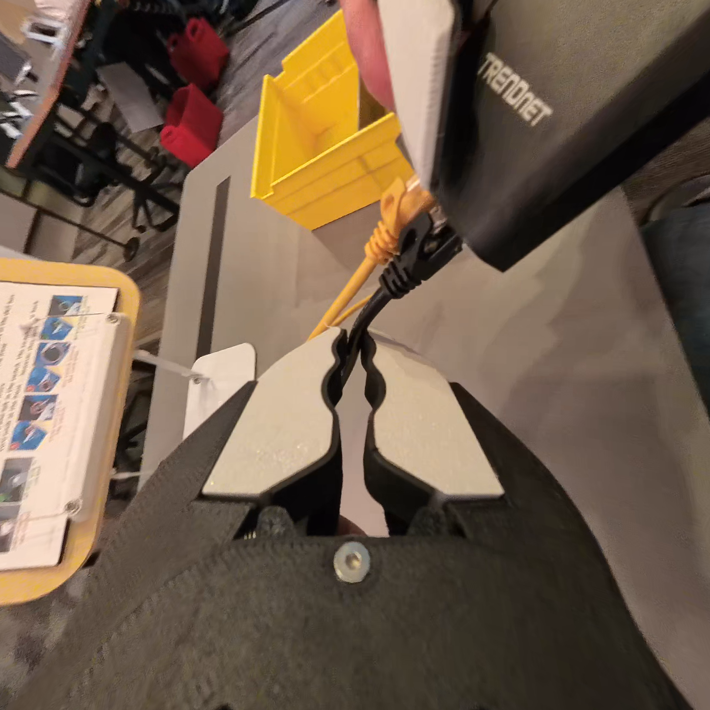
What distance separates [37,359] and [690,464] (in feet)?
1.905

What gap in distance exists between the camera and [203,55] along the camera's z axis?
2.471 metres

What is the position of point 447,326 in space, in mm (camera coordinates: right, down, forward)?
(97, -30, 311)

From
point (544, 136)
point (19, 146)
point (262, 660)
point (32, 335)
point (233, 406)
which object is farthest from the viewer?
point (19, 146)

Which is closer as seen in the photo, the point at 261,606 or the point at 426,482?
the point at 261,606

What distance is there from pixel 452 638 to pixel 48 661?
2.25 inches

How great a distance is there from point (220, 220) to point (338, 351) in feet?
2.081

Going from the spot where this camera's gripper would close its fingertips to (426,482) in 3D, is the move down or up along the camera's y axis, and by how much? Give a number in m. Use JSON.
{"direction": "down", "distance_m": 0.038}

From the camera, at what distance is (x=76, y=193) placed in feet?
7.205

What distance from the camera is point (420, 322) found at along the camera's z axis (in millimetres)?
329

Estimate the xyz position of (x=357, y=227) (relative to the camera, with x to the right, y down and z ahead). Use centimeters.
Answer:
(0.4, -17.5, 40.9)

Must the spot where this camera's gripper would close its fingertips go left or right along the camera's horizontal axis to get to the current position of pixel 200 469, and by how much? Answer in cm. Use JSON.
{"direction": "left", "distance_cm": 3.5}

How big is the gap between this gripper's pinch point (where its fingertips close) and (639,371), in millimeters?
230

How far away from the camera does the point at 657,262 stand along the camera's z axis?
0.264 meters

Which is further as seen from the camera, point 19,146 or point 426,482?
point 19,146

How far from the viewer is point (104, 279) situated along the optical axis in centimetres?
36.1

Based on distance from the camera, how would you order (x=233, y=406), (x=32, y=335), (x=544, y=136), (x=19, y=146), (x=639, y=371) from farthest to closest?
1. (x=19, y=146)
2. (x=32, y=335)
3. (x=639, y=371)
4. (x=233, y=406)
5. (x=544, y=136)

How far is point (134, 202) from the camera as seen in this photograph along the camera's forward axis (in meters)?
2.531

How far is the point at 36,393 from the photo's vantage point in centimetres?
30.8

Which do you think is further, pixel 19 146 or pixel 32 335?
pixel 19 146

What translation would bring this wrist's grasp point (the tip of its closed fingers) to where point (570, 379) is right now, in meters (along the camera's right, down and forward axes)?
(0.178, 0.031, 0.103)

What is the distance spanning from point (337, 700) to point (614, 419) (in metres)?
0.275

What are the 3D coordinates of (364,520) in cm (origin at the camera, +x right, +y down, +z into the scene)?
(0.9, 17.3, 31.2)

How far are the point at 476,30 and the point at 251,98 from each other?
2915mm

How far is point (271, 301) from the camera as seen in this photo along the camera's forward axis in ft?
1.550

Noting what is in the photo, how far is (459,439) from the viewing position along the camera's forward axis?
0.075m

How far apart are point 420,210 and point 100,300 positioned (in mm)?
406
